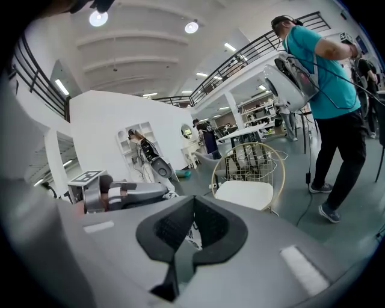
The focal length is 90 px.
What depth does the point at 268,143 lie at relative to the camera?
220.9 centimetres

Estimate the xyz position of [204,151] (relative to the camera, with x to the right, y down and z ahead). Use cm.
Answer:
(33.4, -1.9, 300.7)

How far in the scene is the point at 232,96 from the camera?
3.320 m

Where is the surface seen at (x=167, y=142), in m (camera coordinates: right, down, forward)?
(-0.785, -0.283, 2.602)

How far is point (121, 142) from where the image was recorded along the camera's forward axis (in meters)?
1.840

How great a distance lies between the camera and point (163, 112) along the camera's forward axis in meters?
2.635

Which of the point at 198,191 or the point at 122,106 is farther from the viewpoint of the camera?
the point at 122,106

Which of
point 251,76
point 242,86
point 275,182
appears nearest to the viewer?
point 275,182

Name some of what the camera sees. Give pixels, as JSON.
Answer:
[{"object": "chair", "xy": [249, 181]}]

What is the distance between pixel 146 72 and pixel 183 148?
5296 mm

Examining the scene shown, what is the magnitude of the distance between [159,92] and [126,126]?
6110 millimetres

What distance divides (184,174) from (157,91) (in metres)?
7.124

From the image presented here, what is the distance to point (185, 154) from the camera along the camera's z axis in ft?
9.344

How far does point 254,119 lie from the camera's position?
10.680 ft

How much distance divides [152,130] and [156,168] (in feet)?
4.628

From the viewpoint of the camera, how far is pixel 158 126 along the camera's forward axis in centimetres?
247.8

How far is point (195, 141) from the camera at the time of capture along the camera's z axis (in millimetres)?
2945

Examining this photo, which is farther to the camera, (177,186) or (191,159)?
(191,159)
